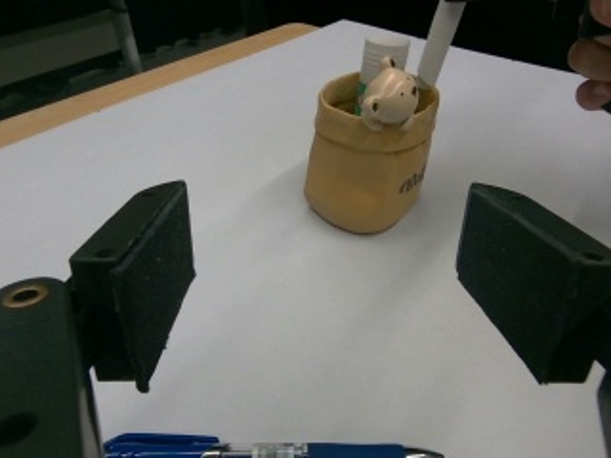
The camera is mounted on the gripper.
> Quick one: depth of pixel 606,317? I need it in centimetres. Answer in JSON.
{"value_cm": 7.6}
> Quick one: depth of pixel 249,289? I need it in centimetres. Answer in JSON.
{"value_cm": 23.5}
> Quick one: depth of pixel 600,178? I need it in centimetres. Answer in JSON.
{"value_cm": 32.3}
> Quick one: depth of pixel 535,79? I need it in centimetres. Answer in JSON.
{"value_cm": 46.0}
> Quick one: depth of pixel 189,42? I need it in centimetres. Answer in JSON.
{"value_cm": 239.4}
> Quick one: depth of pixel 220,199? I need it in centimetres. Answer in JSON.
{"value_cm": 29.5}
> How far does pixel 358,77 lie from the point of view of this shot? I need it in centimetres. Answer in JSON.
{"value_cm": 27.1}
